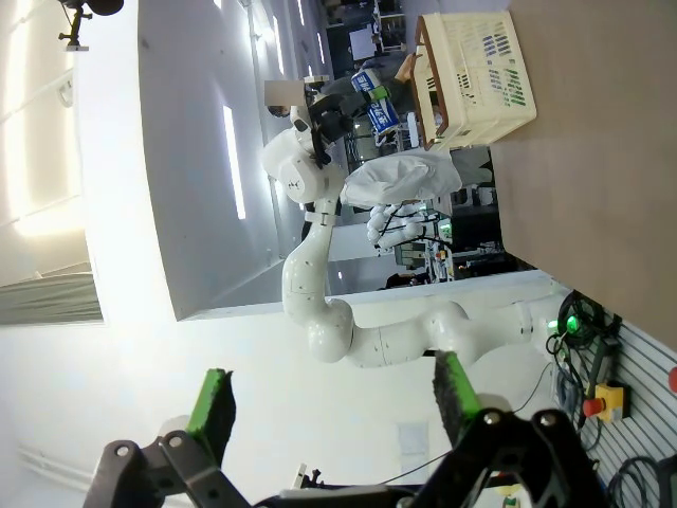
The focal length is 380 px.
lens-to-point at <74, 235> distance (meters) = 2.68
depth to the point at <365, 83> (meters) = 0.70
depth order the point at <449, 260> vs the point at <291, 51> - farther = point at <291, 51>
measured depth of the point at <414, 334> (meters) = 0.97
